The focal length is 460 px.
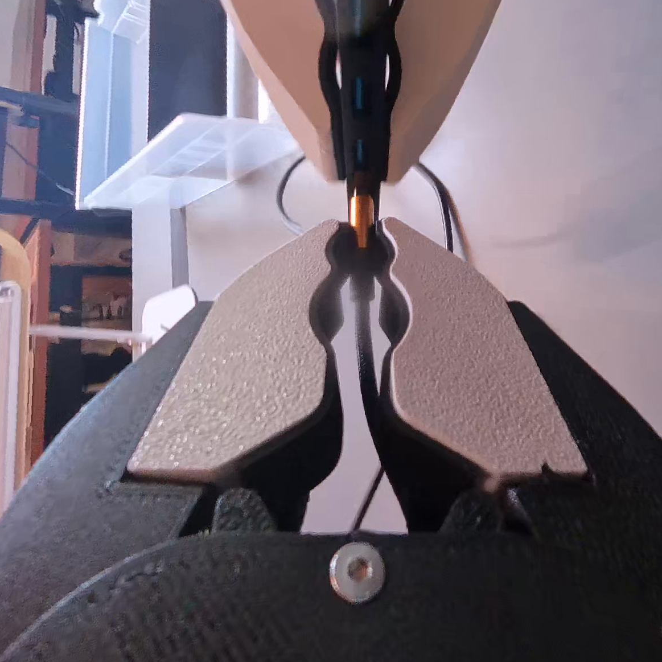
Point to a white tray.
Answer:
(193, 149)

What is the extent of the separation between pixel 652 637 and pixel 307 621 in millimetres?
34

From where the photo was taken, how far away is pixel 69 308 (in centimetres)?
161.6

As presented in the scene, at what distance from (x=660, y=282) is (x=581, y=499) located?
0.145m

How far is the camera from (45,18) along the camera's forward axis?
1.585 metres

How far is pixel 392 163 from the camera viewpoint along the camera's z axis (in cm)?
12.3

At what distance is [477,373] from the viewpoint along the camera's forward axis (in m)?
0.080

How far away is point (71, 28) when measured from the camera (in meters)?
1.716

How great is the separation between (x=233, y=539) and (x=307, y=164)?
321 millimetres

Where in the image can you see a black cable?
(367, 368)

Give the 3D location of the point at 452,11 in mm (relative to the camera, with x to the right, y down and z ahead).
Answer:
(29, -76, 96)

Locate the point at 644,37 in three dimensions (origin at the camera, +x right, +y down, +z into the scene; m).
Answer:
(0.126, -0.118, 0.158)

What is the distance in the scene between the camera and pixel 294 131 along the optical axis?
12.4cm

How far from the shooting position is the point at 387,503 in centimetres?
28.8

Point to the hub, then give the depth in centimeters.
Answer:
(359, 90), 10.6 centimeters

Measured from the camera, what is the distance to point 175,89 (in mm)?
392

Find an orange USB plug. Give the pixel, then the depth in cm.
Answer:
(360,214), 12.3 cm
